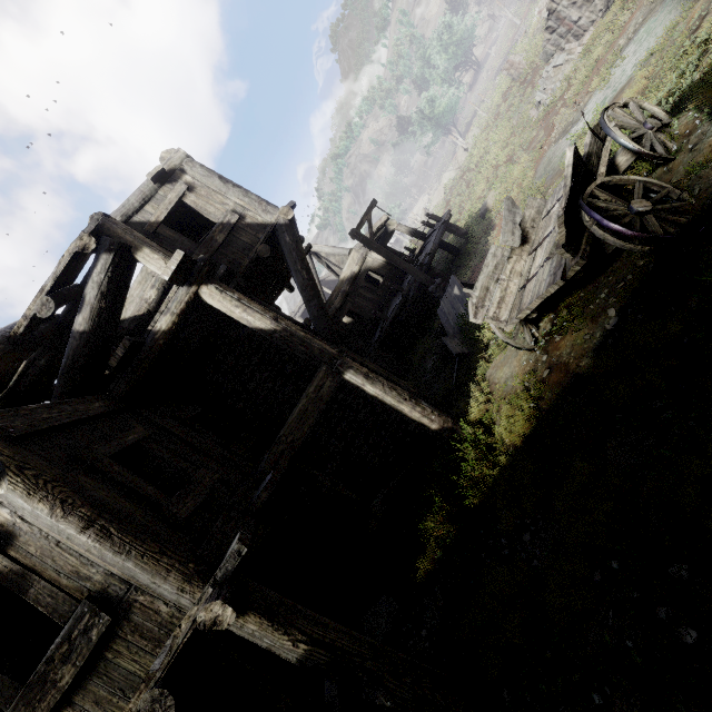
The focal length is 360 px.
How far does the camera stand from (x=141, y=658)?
11.3ft

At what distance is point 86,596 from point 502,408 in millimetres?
5623

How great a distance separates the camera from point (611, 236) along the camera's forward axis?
359 centimetres

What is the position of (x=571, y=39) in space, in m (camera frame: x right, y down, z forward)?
(8.55, -12.56, 14.13)

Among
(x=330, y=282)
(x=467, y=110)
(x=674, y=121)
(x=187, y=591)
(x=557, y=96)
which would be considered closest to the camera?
(x=187, y=591)

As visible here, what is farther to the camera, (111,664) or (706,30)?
(706,30)

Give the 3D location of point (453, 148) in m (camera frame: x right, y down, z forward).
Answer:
(19.67, -41.93, 71.94)

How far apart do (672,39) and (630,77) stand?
4.10 feet

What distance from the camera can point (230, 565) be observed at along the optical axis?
11.5 feet

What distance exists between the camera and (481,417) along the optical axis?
19.5ft

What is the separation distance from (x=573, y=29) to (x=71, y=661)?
854 inches

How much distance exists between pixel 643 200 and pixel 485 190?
18.0 meters

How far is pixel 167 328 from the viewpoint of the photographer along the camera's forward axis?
5.78 meters

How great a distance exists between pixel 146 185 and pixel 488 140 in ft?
77.4

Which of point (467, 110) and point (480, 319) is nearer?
point (480, 319)

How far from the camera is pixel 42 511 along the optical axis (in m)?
3.33

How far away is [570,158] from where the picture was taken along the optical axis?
13.6 ft

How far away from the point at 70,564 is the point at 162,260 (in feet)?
14.2

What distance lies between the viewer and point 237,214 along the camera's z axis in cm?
821

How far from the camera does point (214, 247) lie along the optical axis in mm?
8086

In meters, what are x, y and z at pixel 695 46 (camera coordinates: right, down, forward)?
(5.40, -4.92, 5.65)

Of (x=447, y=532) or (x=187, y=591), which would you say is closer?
(x=187, y=591)

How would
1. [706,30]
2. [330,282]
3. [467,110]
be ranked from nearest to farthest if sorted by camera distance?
[706,30] < [330,282] < [467,110]
